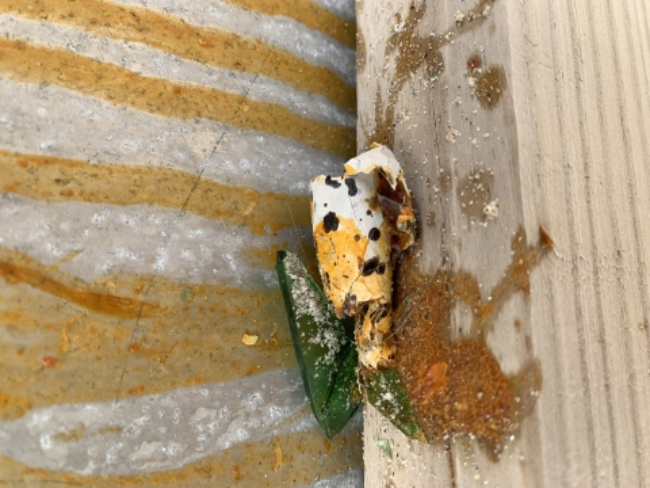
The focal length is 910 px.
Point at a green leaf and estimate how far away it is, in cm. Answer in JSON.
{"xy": [320, 346], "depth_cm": 18.4}
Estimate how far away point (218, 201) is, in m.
0.18
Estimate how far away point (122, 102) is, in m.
0.17
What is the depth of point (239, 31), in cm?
19.1
